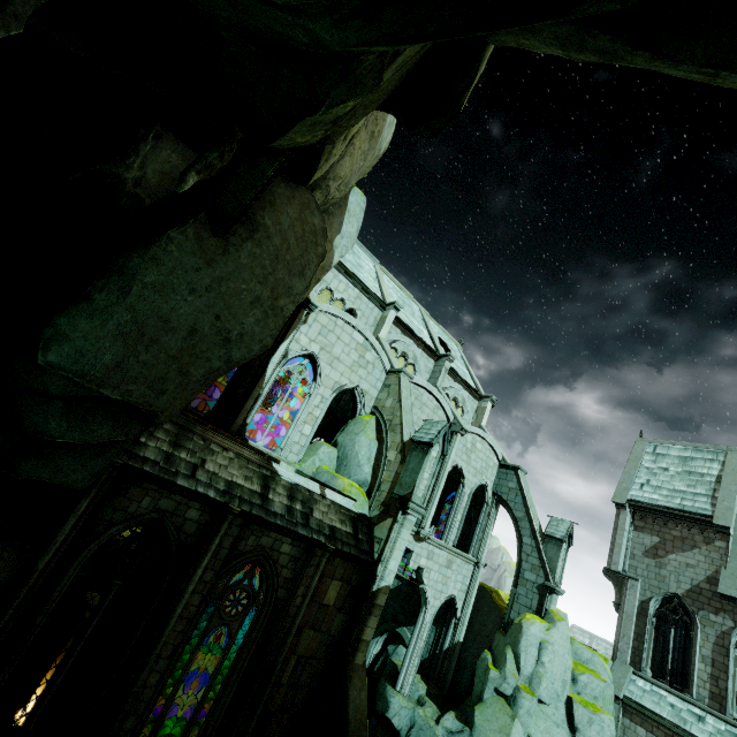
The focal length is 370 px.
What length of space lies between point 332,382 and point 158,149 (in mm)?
11700

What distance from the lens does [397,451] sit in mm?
15289

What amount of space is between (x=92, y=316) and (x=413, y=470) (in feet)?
36.6

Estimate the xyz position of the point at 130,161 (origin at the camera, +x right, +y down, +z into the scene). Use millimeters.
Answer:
(-3953, -3436, 6125)

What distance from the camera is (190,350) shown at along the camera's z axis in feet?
24.3

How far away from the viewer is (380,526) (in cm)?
1373

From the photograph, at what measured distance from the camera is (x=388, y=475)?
49.0 feet

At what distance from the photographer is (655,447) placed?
25469 millimetres

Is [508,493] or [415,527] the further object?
[508,493]

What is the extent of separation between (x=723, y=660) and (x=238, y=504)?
2379 cm

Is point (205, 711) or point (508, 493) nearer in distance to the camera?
point (205, 711)

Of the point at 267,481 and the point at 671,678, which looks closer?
the point at 267,481

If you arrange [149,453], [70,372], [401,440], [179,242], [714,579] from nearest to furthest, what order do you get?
[70,372], [179,242], [149,453], [401,440], [714,579]

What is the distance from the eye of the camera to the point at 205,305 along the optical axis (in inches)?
281

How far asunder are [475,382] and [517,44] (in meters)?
28.4

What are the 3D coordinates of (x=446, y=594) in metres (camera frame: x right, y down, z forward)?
(4.41, 12.83, 20.89)

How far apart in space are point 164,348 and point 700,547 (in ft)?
90.0

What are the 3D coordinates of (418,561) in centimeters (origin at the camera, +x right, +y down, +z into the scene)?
(268, 1031, 1970)

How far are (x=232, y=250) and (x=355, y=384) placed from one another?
1122cm

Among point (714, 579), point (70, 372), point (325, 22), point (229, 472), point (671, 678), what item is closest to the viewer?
point (325, 22)

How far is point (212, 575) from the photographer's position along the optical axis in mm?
9680

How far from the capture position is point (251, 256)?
7.45 metres

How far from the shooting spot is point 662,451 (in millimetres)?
24906
